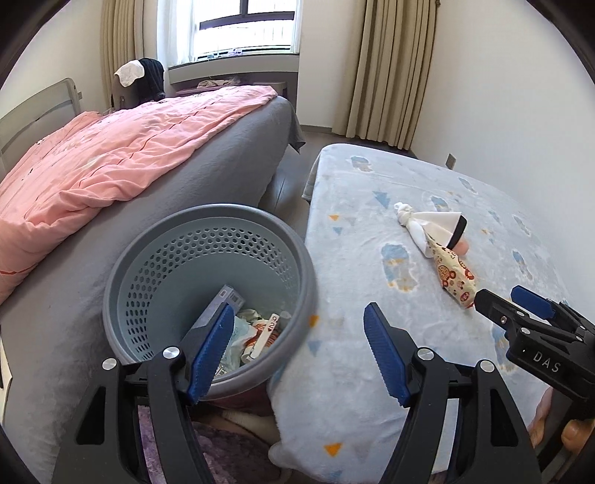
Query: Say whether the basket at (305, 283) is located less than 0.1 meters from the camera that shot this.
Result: no
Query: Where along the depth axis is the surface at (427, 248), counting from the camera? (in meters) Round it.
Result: 0.29 meters
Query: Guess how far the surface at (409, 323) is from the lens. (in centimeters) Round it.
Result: 23 centimeters
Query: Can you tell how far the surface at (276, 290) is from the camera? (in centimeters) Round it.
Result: 37 centimeters
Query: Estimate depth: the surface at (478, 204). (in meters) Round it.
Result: 0.44 meters
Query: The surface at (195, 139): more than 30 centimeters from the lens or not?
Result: yes
